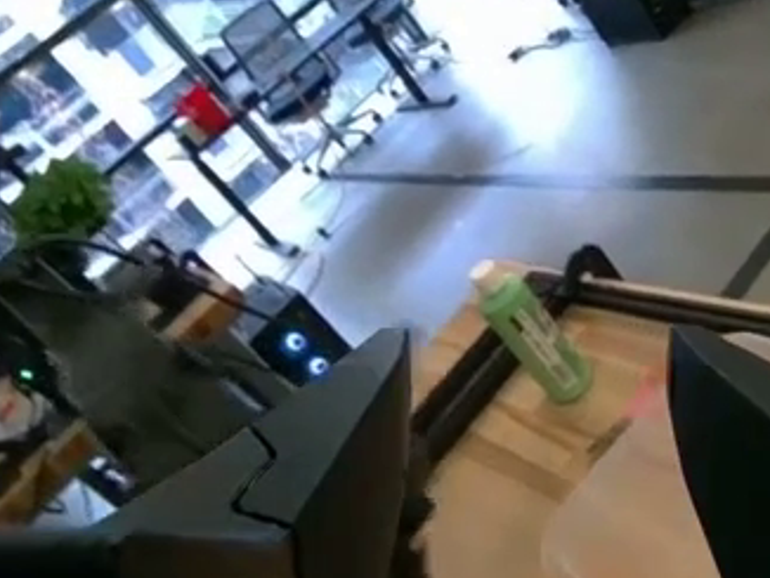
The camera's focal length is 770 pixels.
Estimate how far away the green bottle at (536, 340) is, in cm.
74.7
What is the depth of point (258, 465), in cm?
6.7
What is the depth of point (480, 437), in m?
0.794
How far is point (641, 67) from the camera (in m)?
3.545
